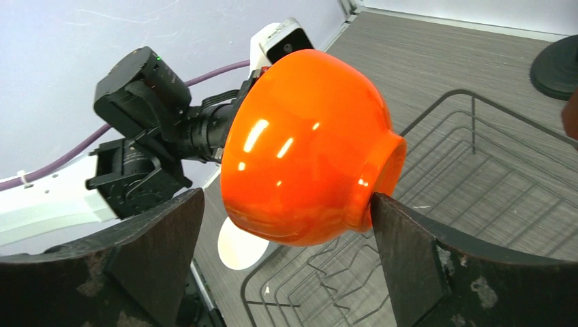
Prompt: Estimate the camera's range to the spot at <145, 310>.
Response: Approx. 0.090 meters

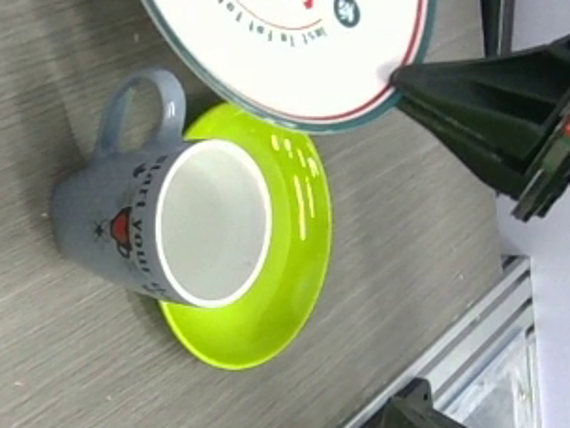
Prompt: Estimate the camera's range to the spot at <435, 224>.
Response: Approx. 0.665 meters

